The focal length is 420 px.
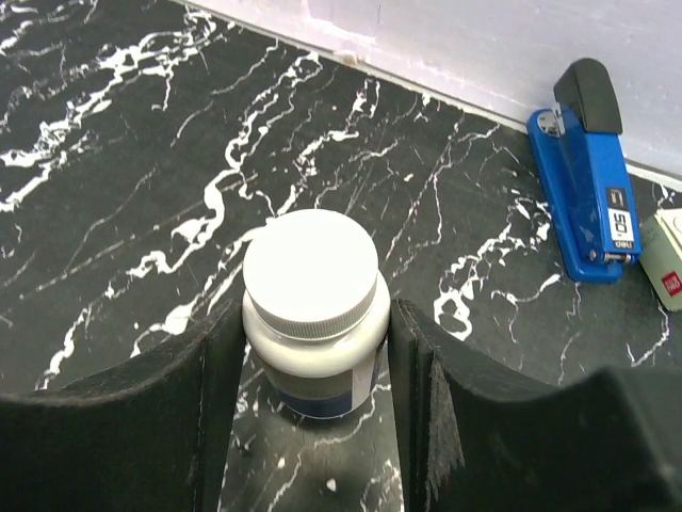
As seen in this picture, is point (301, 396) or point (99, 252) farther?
point (99, 252)

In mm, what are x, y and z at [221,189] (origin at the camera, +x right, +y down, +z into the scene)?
(-82, -48, 285)

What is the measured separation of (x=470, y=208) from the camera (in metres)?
0.29

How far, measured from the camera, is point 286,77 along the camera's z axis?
1.128 feet

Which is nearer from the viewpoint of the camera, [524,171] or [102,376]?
[102,376]

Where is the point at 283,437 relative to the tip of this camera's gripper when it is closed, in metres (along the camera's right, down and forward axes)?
(-0.021, 0.073, 0.063)

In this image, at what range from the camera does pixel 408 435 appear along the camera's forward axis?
11.5 centimetres

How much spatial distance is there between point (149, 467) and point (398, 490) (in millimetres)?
167

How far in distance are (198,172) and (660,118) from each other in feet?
1.13

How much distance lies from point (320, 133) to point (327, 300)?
22.8 cm

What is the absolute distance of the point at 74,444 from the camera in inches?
2.02

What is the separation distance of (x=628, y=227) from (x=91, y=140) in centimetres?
35.9

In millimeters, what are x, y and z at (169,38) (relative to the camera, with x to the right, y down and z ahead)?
(-149, -191, 359)

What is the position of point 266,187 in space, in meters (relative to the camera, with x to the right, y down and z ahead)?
(-0.051, -0.050, 0.288)

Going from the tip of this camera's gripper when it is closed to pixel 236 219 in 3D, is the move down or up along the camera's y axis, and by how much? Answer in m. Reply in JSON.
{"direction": "up", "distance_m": 0.043}

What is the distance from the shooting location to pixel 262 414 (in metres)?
0.22

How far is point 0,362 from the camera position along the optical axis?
0.22 meters

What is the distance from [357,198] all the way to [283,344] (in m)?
0.18

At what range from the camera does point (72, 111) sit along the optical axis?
1.021 ft

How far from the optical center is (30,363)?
0.22m

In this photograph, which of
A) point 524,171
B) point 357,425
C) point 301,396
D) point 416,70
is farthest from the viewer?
point 416,70

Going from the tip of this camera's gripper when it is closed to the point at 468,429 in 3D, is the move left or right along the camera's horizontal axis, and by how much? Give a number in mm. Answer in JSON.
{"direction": "right", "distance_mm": 28}

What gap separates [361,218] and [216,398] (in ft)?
0.62

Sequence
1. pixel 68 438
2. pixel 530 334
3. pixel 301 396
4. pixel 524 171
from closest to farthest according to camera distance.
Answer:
1. pixel 68 438
2. pixel 301 396
3. pixel 530 334
4. pixel 524 171

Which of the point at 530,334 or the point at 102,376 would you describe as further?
the point at 530,334

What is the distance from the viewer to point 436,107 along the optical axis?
1.108 ft

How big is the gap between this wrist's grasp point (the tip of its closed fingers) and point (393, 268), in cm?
12.2
